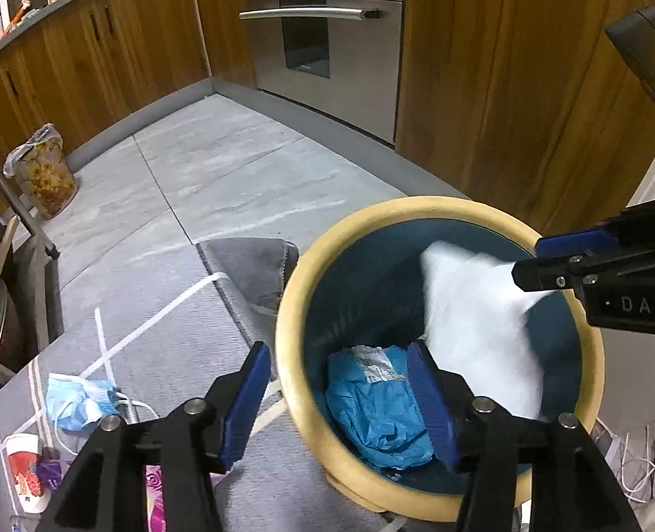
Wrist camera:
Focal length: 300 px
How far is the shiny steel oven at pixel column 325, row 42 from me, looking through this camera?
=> It's roughly 533 mm from the lens.
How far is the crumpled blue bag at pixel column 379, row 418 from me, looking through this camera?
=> It's roughly 268 mm from the lens.
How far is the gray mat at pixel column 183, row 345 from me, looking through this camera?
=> It's roughly 220 mm from the lens.
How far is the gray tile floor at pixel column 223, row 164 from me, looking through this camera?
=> It's roughly 787 mm from the lens.
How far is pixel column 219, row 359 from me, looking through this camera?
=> It's roughly 211 mm from the lens.
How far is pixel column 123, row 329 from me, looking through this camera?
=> It's roughly 230 mm from the lens.
